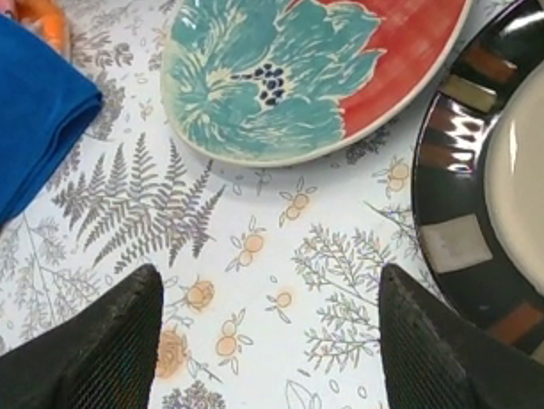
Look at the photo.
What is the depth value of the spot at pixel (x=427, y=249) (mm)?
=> 320 millimetres
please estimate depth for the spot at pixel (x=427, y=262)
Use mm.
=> 318 millimetres
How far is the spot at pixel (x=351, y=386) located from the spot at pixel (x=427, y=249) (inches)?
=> 3.1 inches
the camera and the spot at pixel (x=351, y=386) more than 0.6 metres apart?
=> No
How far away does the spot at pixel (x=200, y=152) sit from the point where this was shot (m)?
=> 0.420 metres
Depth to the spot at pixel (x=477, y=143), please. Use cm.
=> 34.1 centimetres
